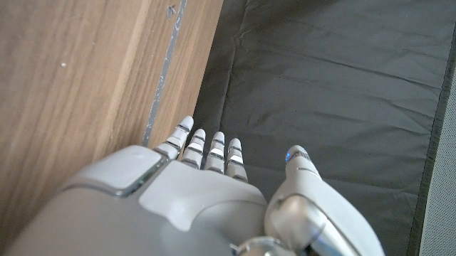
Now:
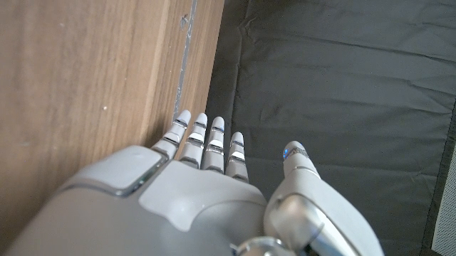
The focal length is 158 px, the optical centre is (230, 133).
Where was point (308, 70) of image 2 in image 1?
[297, 83]
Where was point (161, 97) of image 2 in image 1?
[139, 77]
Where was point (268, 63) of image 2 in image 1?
[258, 73]
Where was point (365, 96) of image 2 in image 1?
[350, 111]
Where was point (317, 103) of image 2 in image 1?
[304, 114]
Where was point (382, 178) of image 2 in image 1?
[366, 193]
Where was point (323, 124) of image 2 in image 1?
[310, 135]
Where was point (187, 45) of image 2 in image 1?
[174, 37]
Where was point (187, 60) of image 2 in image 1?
[173, 51]
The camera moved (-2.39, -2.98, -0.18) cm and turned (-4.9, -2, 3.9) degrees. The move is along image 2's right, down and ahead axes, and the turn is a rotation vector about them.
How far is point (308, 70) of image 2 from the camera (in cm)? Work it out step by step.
Same point in image 1: (297, 83)
Lens distortion: small, but non-square pixels can throw off triangulation
Estimated depth ≈ 51.3 cm
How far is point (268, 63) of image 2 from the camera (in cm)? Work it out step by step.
Same point in image 1: (258, 73)
Lens distortion: small, but non-square pixels can throw off triangulation
Estimated depth ≈ 51.1 cm
